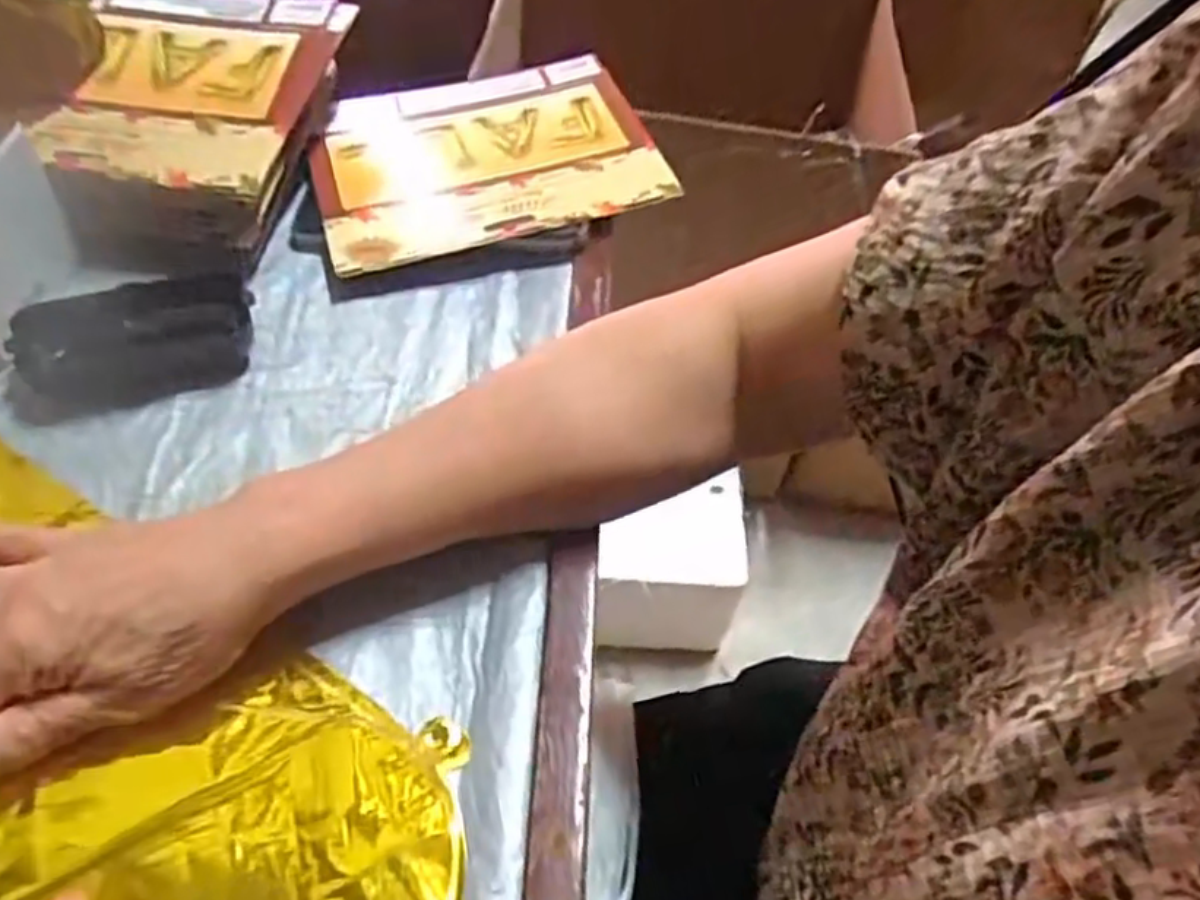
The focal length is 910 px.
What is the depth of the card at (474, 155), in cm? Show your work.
Edges: (316, 198), (642, 122)
Real span: about 19.6 cm
Apparent span = sqrt((642 - 316)^2 + (198 - 122)^2) = 335 px
Distance from the camera = focal length * real span / apparent span = 910 * 19.6 / 335 = 53.2 cm
